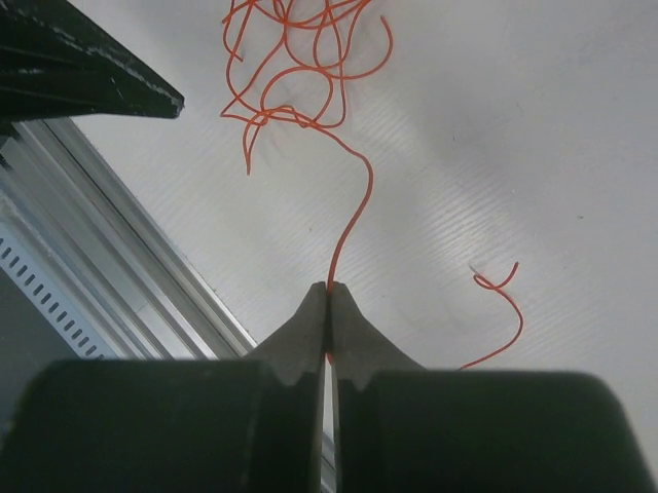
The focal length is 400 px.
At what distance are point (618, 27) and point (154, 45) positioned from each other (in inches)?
12.19

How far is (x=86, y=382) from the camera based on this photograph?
0.033 metres

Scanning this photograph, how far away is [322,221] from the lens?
0.998ft

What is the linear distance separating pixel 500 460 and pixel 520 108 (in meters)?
0.275

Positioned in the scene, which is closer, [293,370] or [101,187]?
[293,370]

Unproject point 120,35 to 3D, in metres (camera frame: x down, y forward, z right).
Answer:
(-0.165, 0.302, -0.159)

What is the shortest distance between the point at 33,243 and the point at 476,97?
0.400 metres

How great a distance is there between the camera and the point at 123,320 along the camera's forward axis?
0.370 meters

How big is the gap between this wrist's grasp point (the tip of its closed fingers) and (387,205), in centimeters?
15.6

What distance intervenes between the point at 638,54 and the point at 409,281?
198 mm

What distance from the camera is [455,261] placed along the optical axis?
290 millimetres

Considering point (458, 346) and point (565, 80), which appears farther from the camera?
point (458, 346)

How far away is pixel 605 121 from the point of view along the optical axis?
9.80 inches

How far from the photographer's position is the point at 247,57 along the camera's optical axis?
0.286 m

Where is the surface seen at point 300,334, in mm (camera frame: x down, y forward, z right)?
(20, 95, -7)

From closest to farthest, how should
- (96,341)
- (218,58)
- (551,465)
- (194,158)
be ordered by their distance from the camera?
(551,465) → (218,58) → (194,158) → (96,341)

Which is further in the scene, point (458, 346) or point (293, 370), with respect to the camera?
point (458, 346)

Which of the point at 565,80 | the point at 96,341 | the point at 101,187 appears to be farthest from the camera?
the point at 96,341

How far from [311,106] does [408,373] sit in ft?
0.907

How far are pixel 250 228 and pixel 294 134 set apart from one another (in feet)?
0.268

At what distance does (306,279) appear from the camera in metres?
0.319

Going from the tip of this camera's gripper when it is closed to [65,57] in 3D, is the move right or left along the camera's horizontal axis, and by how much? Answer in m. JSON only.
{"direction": "left", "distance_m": 0.084}

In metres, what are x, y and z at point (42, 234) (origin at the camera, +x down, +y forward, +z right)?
(-0.016, 0.365, -0.265)

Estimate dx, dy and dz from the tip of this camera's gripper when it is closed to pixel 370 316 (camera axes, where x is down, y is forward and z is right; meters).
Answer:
(0.033, 0.166, 0.033)

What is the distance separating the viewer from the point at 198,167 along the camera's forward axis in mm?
315

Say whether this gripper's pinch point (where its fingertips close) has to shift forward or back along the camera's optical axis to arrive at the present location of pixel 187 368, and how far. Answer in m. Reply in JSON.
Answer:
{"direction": "back", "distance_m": 0.115}

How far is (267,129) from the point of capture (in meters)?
0.296
